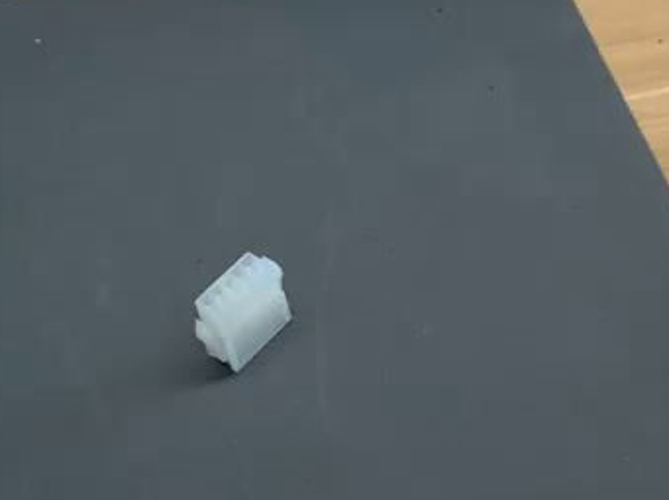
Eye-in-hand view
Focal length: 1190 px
Wider than 0.04m? I mean the little white terminal at [242, 308]. Reply YES or NO.
NO
The gray mat at [277, 467] — depth in m? Roughly is fine.
It's about 0.32m away.
